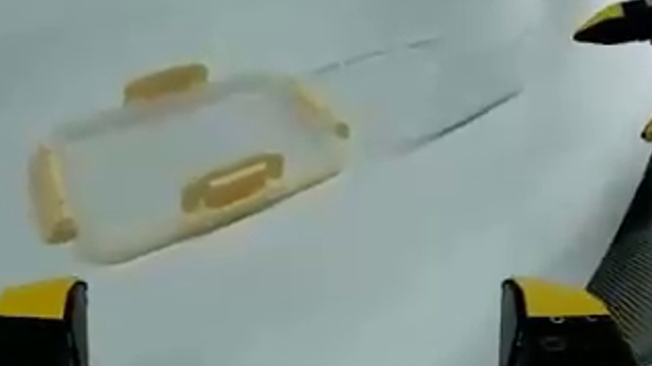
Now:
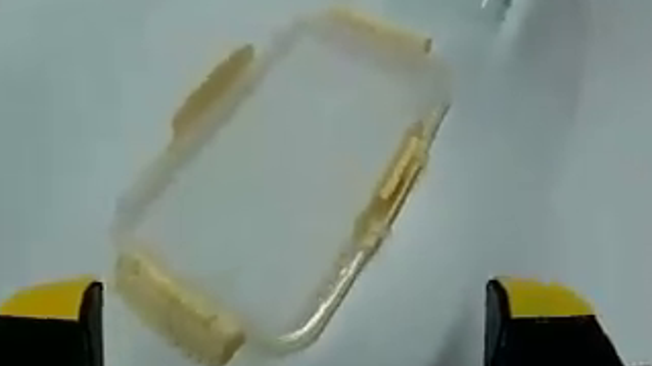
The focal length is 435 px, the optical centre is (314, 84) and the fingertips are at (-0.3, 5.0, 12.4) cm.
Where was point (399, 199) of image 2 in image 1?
[237, 207]
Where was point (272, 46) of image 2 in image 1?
[228, 81]
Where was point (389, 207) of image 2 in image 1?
[221, 203]
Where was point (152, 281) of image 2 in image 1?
[49, 173]
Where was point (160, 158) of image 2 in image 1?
[106, 112]
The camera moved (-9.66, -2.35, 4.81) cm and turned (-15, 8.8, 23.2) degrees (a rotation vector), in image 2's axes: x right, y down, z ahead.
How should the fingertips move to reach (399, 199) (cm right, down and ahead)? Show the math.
In image 1: (237, 207)
Lens distortion: small
Corrected for the turn = (237, 207) rotated by (15, -8.8, -23.2) degrees = (205, 128)
Disparity in x = 205 - 399 = -194 px
Pixels from centre = 205 - 314 = -109 px
Depth = (focal length × move right - pixels from centre × move ahead) / disparity = (435 × (-9.66) - (-109) × 4.81) / (-194) = (-4202.1 - (-524.29)) / (-194) = -3677.81 / (-194) = 19.0 cm
Right of the camera ≈ 3.9 cm
Down from the camera ≈ 5.2 cm
Offset = (right, down, depth) - fingertips = (3.9, 5.2, 19.0) - (-0.3, 5.0, 12.4) = (4.2, 0.2, 6.6) cm
Between the fingers? no
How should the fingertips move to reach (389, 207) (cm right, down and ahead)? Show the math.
In image 1: (221, 203)
Lens distortion: small
Corrected for the turn = (221, 203) rotated by (15, -8.8, -23.2) degrees = (188, 131)
Disparity in x = 188 - 389 = -201 px
Pixels from centre = 188 - 314 = -126 px
Depth = (focal length × move right - pixels from centre × move ahead) / disparity = (435 × (-9.66) - (-126) × 4.81) / (-201) = (-4202.1 - (-606.06)) / (-201) = -3596.04 / (-201) = 17.9 cm
Right of the camera ≈ 3.2 cm
Down from the camera ≈ 5.3 cm
Offset = (right, down, depth) - fingertips = (3.2, 5.3, 17.9) - (-0.3, 5.0, 12.4) = (3.5, 0.3, 5.5) cm
Between the fingers? no
